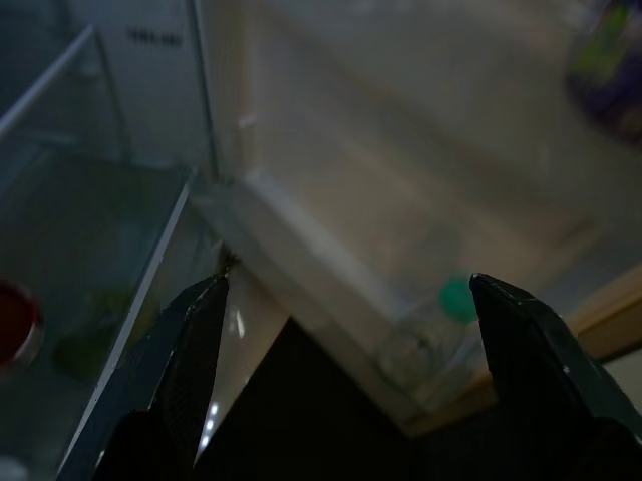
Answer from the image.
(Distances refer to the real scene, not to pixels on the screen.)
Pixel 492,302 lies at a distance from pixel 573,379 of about 3.1 centimeters.
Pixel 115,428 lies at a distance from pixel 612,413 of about 7.9 centimeters.
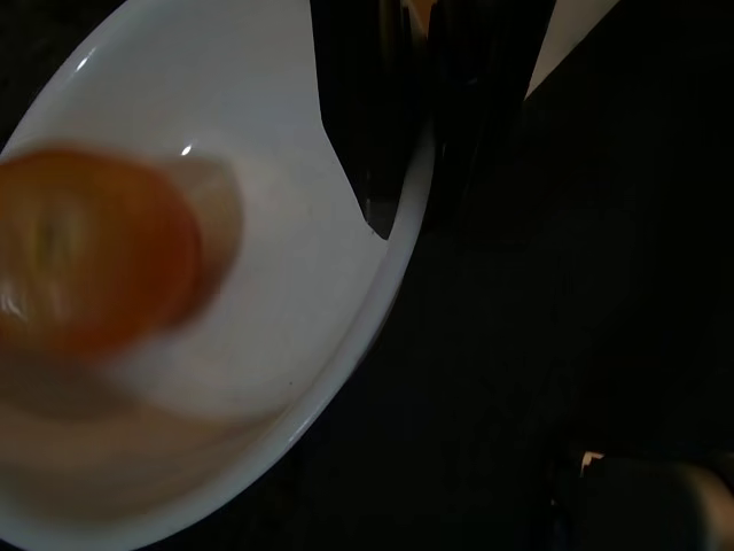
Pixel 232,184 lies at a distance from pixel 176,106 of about 3.6 centimeters.
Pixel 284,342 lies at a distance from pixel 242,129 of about 7.6 centimeters.
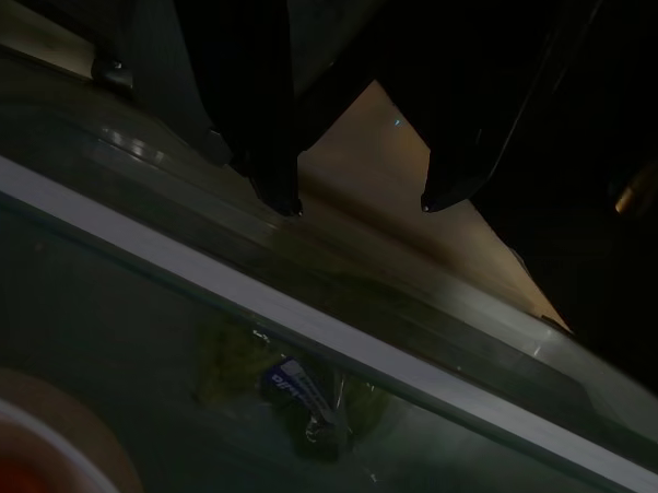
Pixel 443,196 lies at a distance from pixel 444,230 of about 37.5 centimeters.
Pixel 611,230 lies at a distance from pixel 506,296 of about 12.7 centimeters.
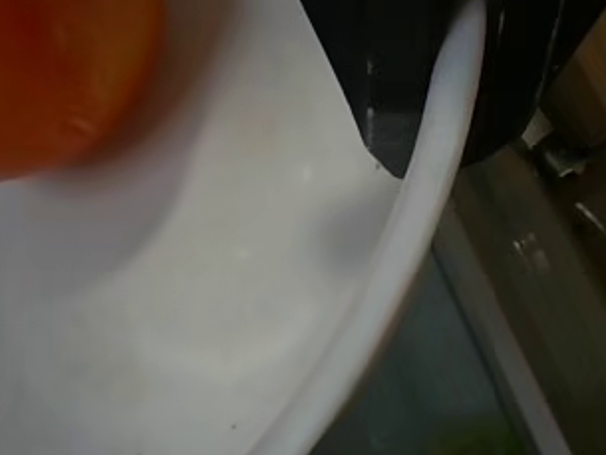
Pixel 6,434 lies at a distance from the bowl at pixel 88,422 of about 1.7 centimeters.
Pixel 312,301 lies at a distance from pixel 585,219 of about 62.0 centimeters.
